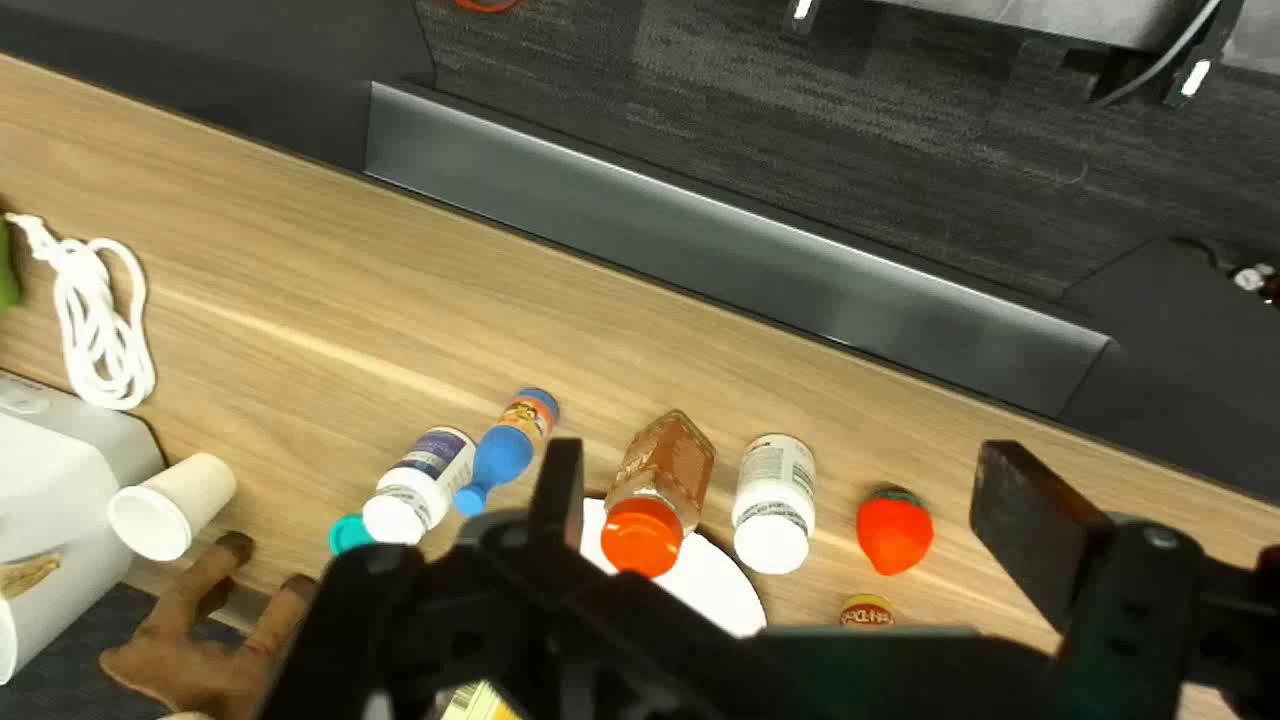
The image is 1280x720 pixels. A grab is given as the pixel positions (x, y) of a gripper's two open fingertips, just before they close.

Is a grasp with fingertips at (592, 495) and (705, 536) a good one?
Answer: Yes

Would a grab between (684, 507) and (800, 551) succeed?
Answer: No

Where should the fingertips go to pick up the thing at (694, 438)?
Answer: [[591, 487], [711, 531]]

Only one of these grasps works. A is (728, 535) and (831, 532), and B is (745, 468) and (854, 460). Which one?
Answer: A

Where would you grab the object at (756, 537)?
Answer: [[718, 500], [832, 515]]

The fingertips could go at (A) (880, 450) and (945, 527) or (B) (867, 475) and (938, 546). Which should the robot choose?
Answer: B

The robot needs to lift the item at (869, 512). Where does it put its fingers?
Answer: [[841, 555], [949, 477]]

